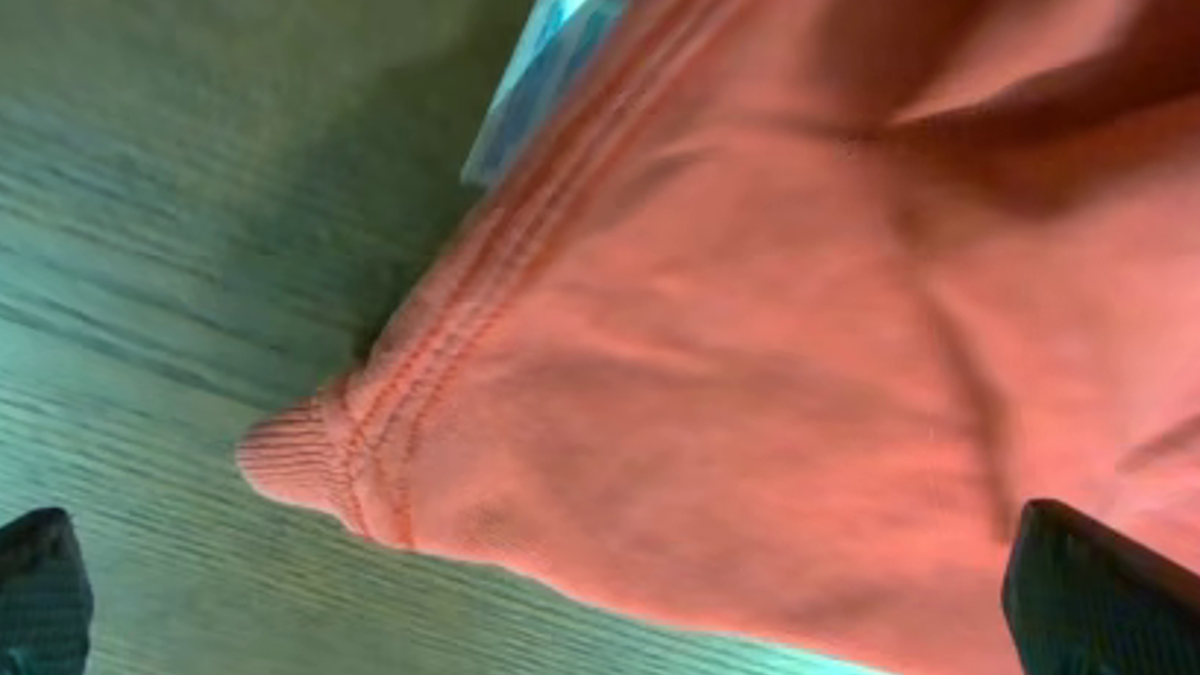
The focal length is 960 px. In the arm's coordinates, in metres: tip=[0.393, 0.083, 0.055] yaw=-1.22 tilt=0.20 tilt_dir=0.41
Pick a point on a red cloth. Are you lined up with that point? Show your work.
Red cloth: pixel (984, 221)
Spot straight below the gripper: (555, 319)
Error right in the picture: about 0.069 m
Error up in the picture: about 0.018 m
Picture right, in the arm's axes = (cos(yaw), sin(yaw)) = (cos(-1.22), sin(-1.22)) = (0.344, -0.939)
Picture up, in the arm's axes = (-sin(yaw), cos(yaw)) = (0.939, 0.344)
Move = error right * picture right + error up * picture up = 0.069 * (0.344, -0.939) + 0.018 * (0.939, 0.344) = (0.041, -0.059) m
Goal = tip + move = (0.393, 0.083) + (0.041, -0.059) = (0.434, 0.024) m
Length of the move = sqrt(0.041^2 + (-0.059)^2) = 0.072 m
Lined up (within 0.02 m)? 0.072 >= 0.02, so no
